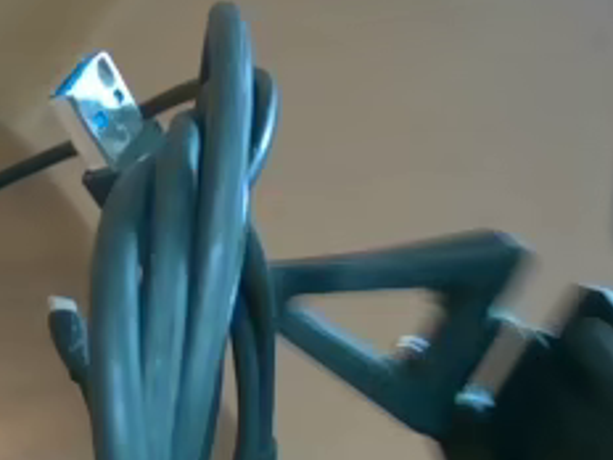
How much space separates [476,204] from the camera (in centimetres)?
85.0

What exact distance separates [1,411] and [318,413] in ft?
1.196

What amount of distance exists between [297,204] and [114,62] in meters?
0.284

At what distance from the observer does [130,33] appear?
972 millimetres

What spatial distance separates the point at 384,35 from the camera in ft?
2.862

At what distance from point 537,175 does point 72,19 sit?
0.515 metres

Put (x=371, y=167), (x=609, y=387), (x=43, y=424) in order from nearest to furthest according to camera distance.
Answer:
(x=609, y=387) → (x=43, y=424) → (x=371, y=167)

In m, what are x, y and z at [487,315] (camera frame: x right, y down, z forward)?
(0.052, 0.025, 0.264)

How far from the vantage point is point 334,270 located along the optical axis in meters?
0.247

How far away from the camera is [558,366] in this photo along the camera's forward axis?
254 millimetres

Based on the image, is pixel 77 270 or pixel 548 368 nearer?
pixel 548 368

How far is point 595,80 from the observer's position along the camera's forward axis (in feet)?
2.654

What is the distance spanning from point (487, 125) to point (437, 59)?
0.080 m

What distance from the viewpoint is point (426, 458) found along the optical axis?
87.1cm

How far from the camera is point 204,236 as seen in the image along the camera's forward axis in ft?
0.282

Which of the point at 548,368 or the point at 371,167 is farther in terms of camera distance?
the point at 371,167

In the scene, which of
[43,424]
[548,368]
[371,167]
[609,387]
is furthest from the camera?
[371,167]

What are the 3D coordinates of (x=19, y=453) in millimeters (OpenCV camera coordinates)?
(-222, 174, 635)

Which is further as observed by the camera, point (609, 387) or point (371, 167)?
point (371, 167)

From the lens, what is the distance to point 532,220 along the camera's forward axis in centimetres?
83.0

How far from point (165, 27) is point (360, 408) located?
0.466m

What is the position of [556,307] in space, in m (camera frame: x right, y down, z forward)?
(0.221, 0.071, 0.824)

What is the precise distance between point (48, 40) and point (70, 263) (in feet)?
0.830
